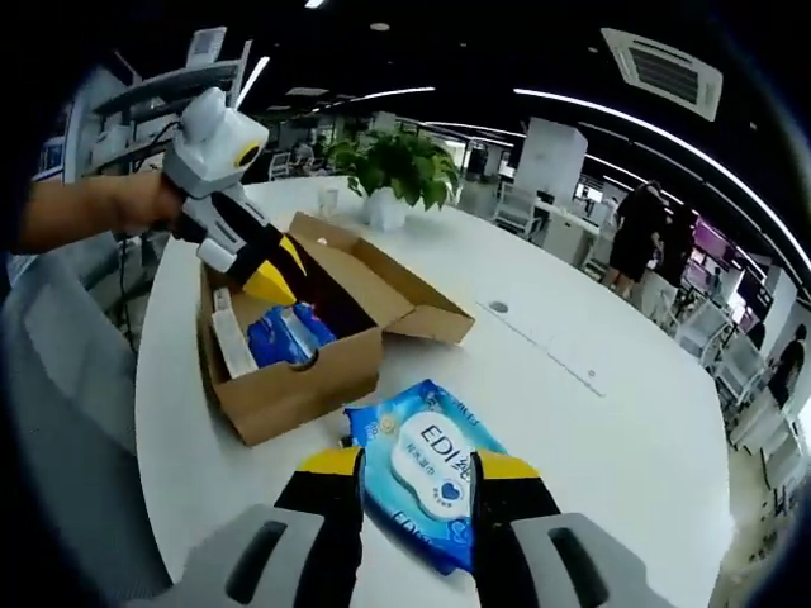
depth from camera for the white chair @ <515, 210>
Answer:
Approx. 291.6 cm.
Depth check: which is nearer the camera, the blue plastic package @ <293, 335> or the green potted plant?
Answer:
The blue plastic package.
